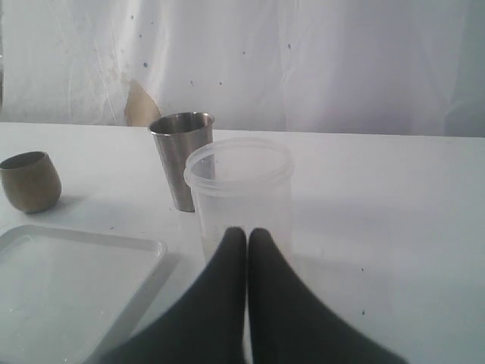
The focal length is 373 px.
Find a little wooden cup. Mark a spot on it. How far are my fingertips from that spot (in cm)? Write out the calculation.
Where the fingertips would meet: pixel (246, 272), depth ≈ 12.0 cm
Little wooden cup: pixel (30, 181), depth ≈ 55.2 cm
Forward = object depth - fingertip depth = 55.2 - 12.0 = 43.2 cm
Right of the fingertips ≈ -31.0 cm
Down from the fingertips ≈ -1.2 cm
Total distance = √(forward² + right² + down²) = √(43.2² + (-31.0)² + (-1.2)²) = 53.2 cm
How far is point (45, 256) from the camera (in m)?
0.470
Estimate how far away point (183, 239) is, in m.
0.476
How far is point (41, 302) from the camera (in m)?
0.396
